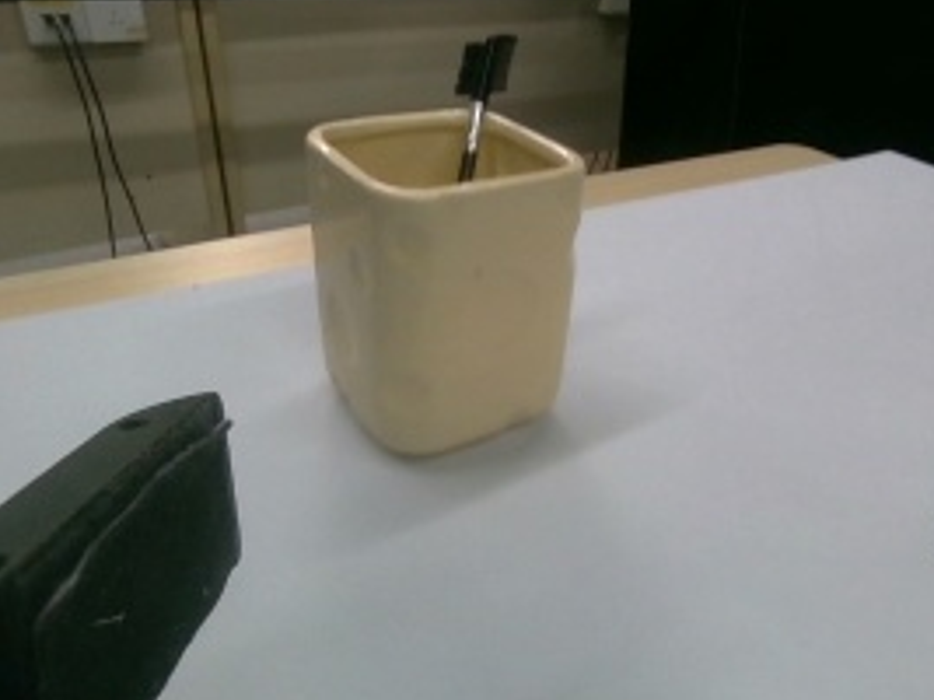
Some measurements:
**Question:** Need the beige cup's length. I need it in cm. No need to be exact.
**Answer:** 13 cm

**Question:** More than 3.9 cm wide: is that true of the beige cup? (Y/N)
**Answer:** Y

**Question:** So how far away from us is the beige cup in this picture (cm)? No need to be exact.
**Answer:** 24 cm

